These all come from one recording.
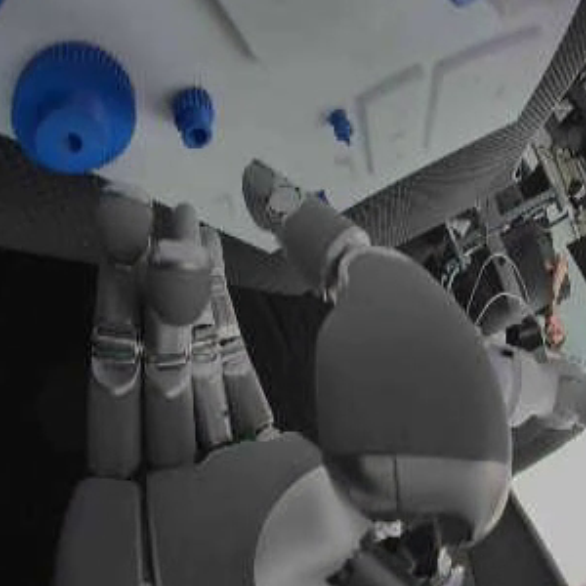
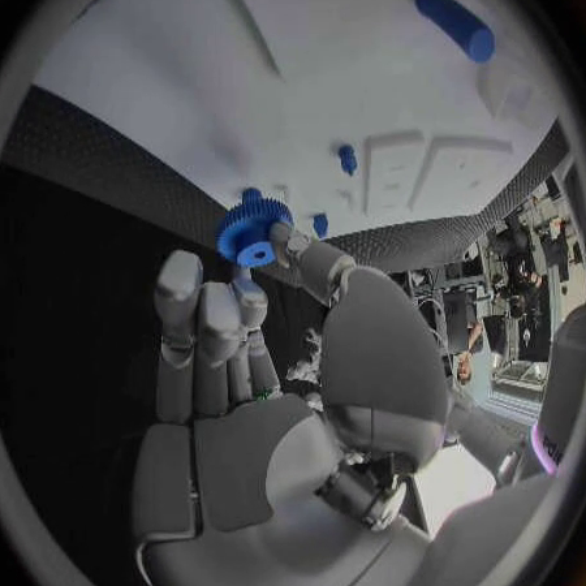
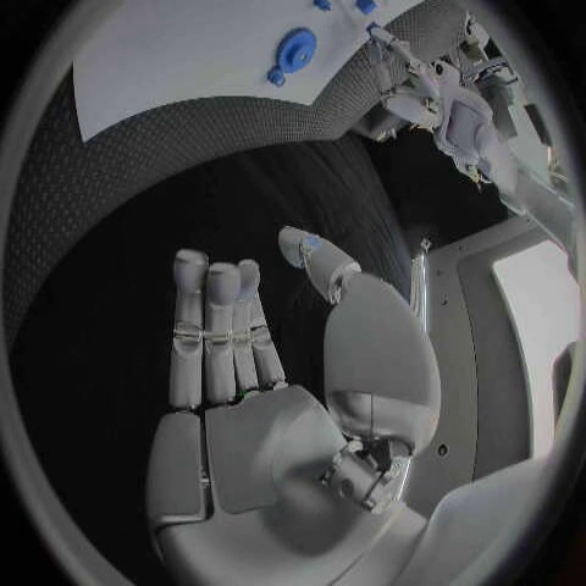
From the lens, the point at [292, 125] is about 0.321 m away.
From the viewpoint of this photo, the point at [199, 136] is 0.180 m away.
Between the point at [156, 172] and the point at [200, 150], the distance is 0.075 m.
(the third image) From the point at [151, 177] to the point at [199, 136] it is 0.084 m.
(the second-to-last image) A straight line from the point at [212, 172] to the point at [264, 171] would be 0.050 m long.
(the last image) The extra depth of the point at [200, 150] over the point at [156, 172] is 0.037 m.
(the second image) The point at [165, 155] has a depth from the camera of 0.107 m.
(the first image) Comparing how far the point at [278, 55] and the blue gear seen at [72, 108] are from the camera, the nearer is the blue gear seen at [72, 108].
